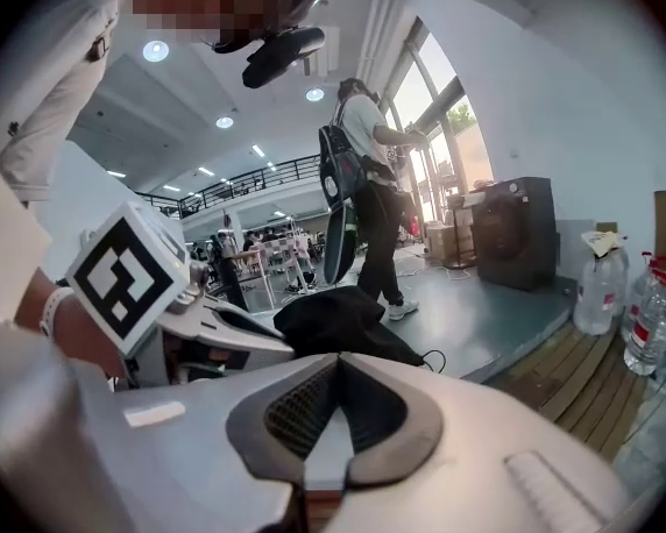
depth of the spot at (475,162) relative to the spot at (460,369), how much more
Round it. Estimated 138 cm.
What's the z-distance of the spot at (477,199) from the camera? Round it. It's roughly 120 cm from the lens.
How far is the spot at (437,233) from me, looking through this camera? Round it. 225 cm or so.
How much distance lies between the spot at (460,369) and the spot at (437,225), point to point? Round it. Roughly 246 cm.
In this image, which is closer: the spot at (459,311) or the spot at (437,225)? The spot at (459,311) is closest.
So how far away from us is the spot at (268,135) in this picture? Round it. Somewhere near 526 cm.
